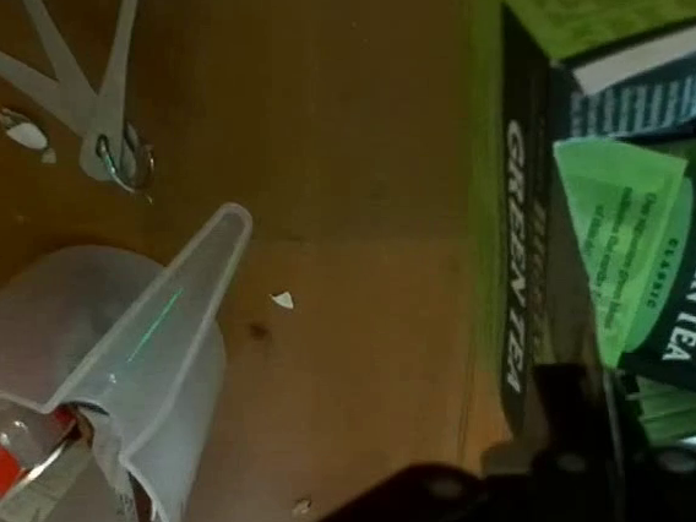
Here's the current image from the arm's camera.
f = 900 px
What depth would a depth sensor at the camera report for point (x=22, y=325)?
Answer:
37.5 cm
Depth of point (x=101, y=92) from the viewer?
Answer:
36.1 cm
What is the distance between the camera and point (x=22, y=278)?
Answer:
41.4 cm
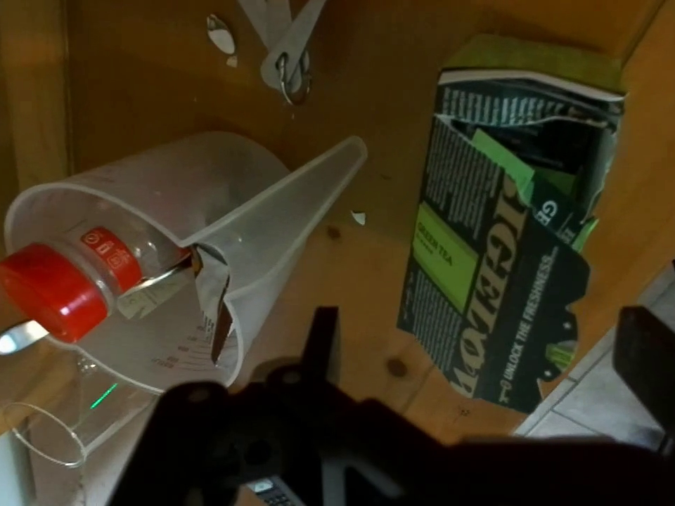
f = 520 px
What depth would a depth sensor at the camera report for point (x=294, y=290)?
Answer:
40.7 cm
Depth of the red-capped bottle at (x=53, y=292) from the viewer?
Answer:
26.4 cm
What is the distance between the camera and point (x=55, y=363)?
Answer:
48.3 cm
